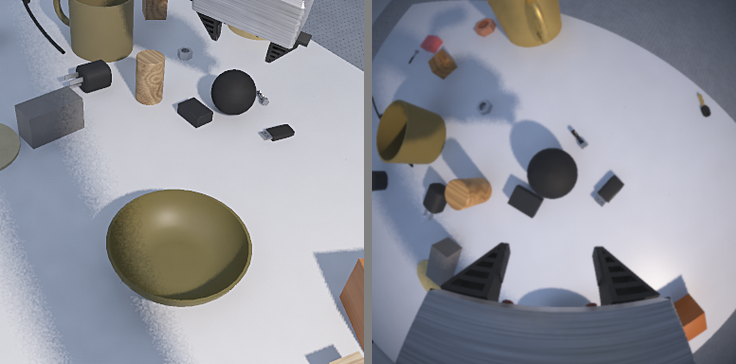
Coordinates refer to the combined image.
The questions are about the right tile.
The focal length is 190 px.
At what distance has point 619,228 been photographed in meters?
0.227

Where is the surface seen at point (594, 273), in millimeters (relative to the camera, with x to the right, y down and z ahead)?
(56, 127, 233)

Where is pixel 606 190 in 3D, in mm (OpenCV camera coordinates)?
(63, 10, 219)

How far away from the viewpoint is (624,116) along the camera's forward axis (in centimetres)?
21.9

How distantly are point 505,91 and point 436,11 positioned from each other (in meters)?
0.368

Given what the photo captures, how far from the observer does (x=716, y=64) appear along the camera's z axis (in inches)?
31.74

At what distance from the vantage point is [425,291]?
10.94 inches

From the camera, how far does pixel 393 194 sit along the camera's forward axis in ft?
0.899

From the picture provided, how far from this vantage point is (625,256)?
0.227 metres

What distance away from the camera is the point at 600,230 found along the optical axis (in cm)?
23.0

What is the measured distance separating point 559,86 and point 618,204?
0.576 feet

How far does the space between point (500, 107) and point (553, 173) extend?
0.135 meters

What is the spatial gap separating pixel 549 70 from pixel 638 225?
24.5 centimetres

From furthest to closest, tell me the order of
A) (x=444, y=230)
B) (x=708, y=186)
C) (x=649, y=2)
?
1. (x=649, y=2)
2. (x=444, y=230)
3. (x=708, y=186)

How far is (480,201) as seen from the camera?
0.714 ft

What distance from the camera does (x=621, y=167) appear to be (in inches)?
8.78

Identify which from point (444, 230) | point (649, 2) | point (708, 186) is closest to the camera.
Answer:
point (708, 186)

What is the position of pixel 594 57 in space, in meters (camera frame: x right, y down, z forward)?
(0.058, -0.176, 0.219)

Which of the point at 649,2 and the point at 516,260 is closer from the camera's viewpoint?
the point at 516,260

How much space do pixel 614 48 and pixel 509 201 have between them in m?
0.267

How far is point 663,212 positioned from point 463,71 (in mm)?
375

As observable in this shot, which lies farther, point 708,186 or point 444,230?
point 444,230

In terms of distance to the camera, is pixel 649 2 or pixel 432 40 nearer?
pixel 432 40
